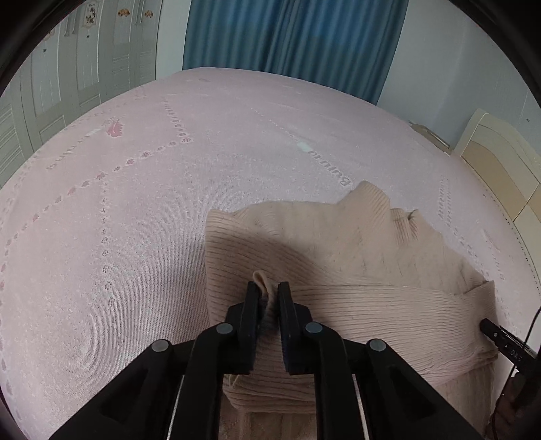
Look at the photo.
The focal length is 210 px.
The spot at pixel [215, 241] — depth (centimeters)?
It's 15 centimeters away.
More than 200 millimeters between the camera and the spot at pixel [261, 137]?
yes
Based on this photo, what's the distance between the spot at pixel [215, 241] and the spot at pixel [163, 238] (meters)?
Just about 0.06 meters.
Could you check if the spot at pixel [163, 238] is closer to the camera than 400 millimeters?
yes
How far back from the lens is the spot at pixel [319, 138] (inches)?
Its depth is about 15 inches.
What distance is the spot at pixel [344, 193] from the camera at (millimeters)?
It's 272 millimeters away.
